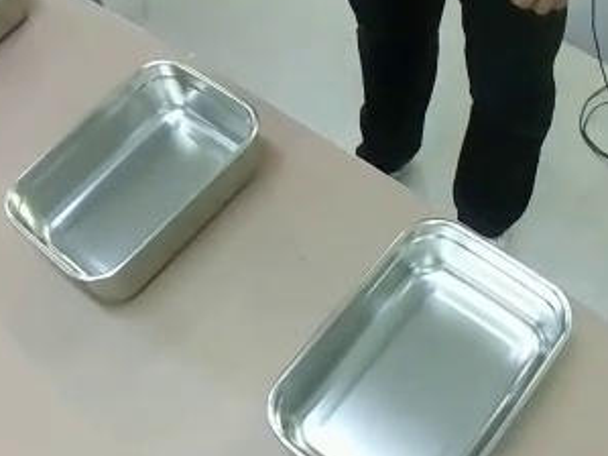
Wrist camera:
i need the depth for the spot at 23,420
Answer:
Approximately 0.495 m.
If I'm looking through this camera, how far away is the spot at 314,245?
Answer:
About 0.548 m.
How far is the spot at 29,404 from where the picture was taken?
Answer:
About 0.502 m from the camera.
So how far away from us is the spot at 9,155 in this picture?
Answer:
0.625 m or so.
